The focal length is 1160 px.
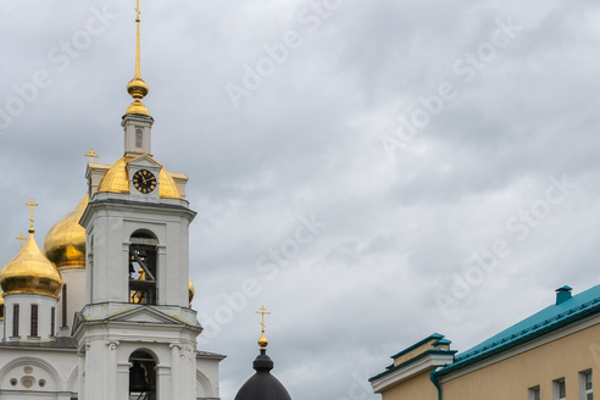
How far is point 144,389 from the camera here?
5102 cm

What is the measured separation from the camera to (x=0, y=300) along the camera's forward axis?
66.2 m

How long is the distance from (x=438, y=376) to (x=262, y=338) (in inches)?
1181

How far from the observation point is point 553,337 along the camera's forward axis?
27.2m

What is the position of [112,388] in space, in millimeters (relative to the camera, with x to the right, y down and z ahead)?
(-7633, 7698, 47567)

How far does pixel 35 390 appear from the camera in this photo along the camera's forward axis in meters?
60.4

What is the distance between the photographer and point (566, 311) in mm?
27942

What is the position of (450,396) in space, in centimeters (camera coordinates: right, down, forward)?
(432, 565, 3293)

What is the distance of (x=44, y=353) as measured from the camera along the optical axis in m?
60.9

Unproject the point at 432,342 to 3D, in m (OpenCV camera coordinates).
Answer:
(3.92, 4.20, 34.12)

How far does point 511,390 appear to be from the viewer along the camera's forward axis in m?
29.0

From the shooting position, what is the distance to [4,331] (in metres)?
62.5

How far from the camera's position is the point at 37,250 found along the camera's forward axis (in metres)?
63.6

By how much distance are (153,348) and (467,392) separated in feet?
65.8

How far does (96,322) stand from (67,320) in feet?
56.3

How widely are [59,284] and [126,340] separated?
16.2 meters
